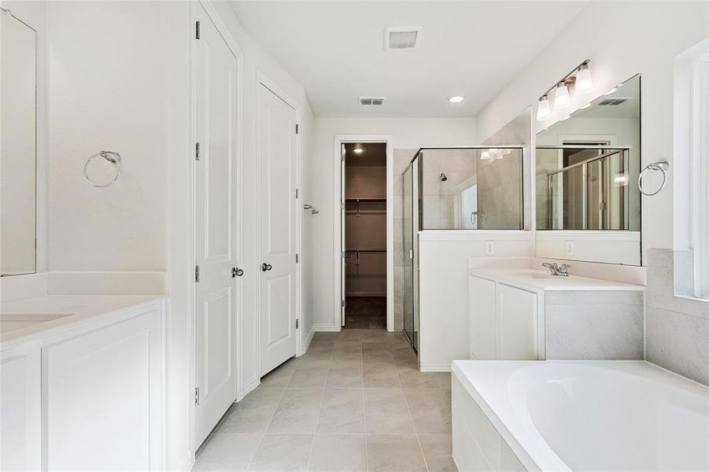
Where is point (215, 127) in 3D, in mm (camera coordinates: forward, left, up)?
(1965, 807, 631)

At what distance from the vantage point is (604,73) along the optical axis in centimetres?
201

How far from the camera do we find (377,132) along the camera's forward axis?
4.18m

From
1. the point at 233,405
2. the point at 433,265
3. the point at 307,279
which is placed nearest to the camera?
the point at 233,405

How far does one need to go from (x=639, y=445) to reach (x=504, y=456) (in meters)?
0.63

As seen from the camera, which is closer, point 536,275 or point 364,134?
point 536,275

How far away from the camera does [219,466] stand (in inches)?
65.4

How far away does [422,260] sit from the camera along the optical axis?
9.59 feet

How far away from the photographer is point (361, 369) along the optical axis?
2.94 meters

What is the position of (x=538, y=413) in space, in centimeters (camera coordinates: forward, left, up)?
(139, -75, -73)

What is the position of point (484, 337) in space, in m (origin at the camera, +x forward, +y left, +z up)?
(2.50, -0.96, -0.74)

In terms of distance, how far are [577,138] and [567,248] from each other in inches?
30.1

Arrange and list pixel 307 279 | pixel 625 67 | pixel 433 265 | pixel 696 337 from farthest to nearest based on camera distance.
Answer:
pixel 307 279
pixel 433 265
pixel 625 67
pixel 696 337

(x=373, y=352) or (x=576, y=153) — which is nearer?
(x=576, y=153)

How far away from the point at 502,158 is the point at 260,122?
213 cm

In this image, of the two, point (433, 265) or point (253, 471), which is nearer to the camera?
point (253, 471)

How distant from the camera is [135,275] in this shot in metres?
1.51

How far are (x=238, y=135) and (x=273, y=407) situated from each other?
1.87 metres

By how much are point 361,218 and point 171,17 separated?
17.1 ft

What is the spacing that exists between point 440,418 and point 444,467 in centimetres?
46

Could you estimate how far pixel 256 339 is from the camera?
2561 millimetres

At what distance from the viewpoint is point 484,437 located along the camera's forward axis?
4.13 ft

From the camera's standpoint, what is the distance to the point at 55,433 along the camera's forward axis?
96 cm
